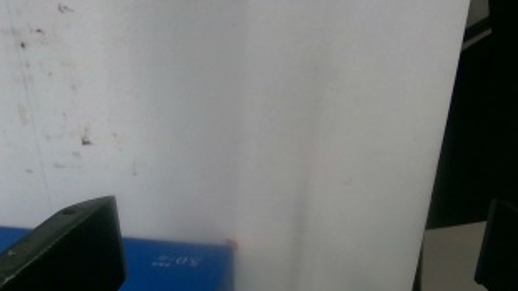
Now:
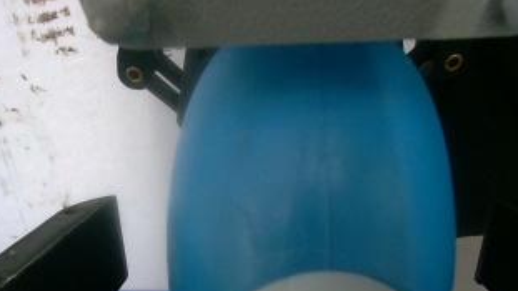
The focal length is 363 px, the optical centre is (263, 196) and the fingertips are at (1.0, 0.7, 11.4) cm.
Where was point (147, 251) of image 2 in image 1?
[164, 196]
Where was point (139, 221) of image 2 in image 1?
[160, 162]
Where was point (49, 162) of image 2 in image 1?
[71, 90]
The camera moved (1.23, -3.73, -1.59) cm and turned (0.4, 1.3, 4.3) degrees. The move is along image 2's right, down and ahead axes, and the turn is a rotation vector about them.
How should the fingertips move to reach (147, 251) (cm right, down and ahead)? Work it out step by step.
Same point in image 1: (164, 196)
Lens distortion: small
Corrected for the turn = (164, 196) rotated by (-0.4, -1.3, -4.3) degrees = (155, 206)
Parallax in y = 206 − 251 = -45 px
Pixels from centre = 206 − 196 = 10 px
Depth = (focal length × move down − pixels from centre × move ahead) ÷ parallax = (363 × (-3.73) − 10 × (-1.59)) ÷ (-45) = (-1353.99 − (-15.9)) ÷ (-45) = -1338.09 ÷ (-45) = 29.7 cm
Right of the camera = (x − centre x) × depth ÷ focal length = (147 − 263) × 29.7 ÷ 363 = -9.5 cm
Down from the camera = (y − centre y) × depth ÷ focal length = (251 − 196) × 29.7 ÷ 363 = 4.5 cm
Offset = (right, down, depth) − fingertips = (-9.5, 4.5, 29.7) − (1.0, 0.7, 11.4) = (-10.5, 3.8, 18.3) cm
Between the fingers? no
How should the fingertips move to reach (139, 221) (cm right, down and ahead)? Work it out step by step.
Same point in image 1: (160, 162)
Lens distortion: small
Corrected for the turn = (160, 162) rotated by (-0.4, -1.3, -4.3) degrees = (149, 173)
Parallax in y = 173 − 221 = -48 px
Pixels from centre = 173 − 196 = -23 px
Depth = (focal length × move down − pixels from centre × move ahead) ÷ parallax = (363 × (-3.73) − (-23) × (-1.59)) ÷ (-48) = (-1353.99 − 36.57) ÷ (-48) = -1390.56 ÷ (-48) = 29.0 cm
Right of the camera = (x − centre x) × depth ÷ focal length = (139 − 263) × 29.0 ÷ 363 = -9.9 cm
Down from the camera = (y − centre y) × depth ÷ focal length = (221 − 196) × 29.0 ÷ 363 = 2.0 cm
Offset = (right, down, depth) − fingertips = (-9.9, 2.0, 29.0) − (1.0, 0.7, 11.4) = (-10.9, 1.3, 17.6) cm
Between the fingers? no
